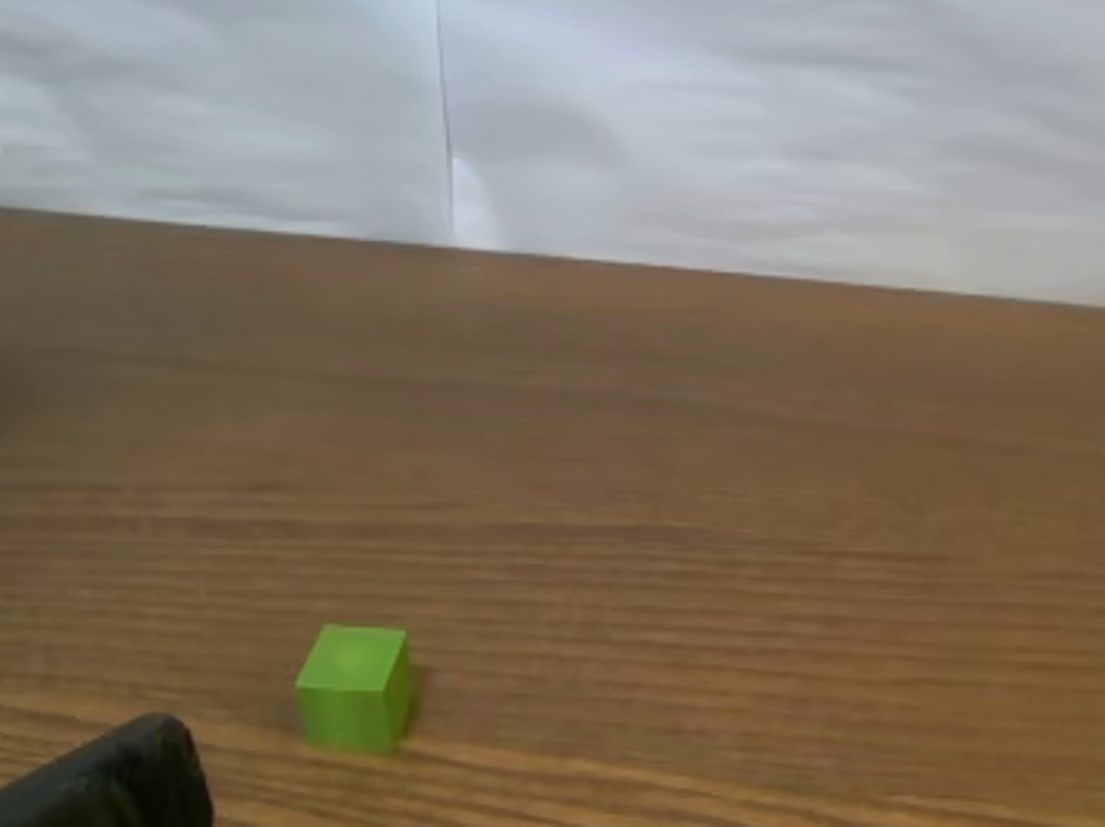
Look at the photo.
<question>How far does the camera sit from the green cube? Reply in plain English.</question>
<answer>Estimated at 30.7 centimetres.</answer>
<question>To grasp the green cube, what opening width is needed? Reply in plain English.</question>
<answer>3.3 centimetres, roughly.</answer>
